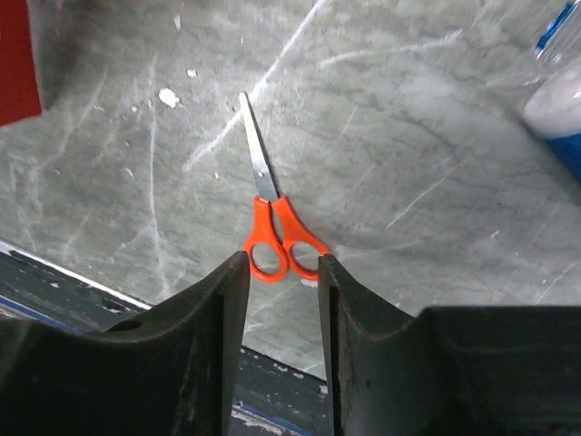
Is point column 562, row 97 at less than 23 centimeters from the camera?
yes
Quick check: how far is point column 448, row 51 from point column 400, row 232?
7.2 centimeters
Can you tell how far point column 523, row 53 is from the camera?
11.0 centimeters
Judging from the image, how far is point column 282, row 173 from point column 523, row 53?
9.3 centimeters
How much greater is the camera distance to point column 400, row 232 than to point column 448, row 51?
3.9 centimeters
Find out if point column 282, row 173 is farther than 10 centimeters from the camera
yes
